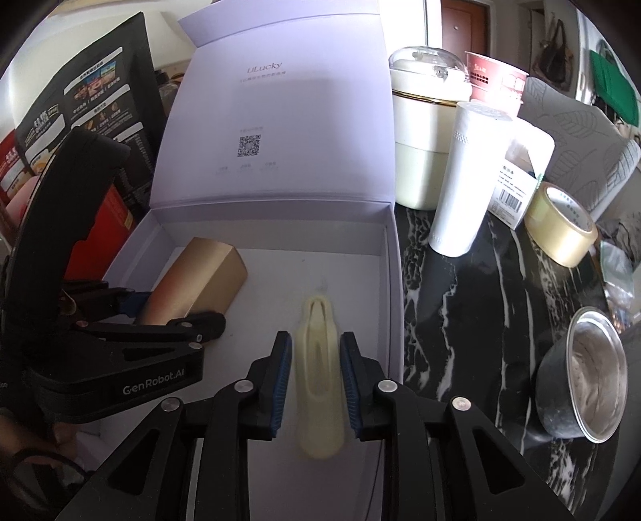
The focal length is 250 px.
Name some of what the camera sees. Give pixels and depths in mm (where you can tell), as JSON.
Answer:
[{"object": "foil cup", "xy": [585, 373]}, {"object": "white cylinder", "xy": [465, 180], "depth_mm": 144}, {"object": "dark marbled table", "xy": [461, 321], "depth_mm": 161}]

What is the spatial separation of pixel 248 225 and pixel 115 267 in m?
0.128

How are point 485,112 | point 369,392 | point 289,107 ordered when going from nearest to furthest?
point 369,392 < point 485,112 < point 289,107

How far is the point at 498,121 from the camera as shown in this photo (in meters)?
0.100

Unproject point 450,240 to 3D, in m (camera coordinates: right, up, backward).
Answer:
(0.117, 0.028, -0.188)

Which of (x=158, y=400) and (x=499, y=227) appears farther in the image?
(x=499, y=227)

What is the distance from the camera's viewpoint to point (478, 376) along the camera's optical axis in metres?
0.134

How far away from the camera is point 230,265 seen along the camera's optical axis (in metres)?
0.178

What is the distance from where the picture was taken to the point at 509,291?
6.64 inches

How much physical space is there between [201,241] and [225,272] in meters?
0.034

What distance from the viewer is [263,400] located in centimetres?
7.1

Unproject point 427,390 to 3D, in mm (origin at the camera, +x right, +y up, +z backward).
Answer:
(73, -76, -136)

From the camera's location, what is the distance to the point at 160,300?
0.492ft

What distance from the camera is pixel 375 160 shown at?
15.6 cm

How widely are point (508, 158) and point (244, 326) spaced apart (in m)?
0.303

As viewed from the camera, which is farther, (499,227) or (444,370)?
(499,227)

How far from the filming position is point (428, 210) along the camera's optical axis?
0.233 m

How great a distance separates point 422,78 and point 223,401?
0.230m
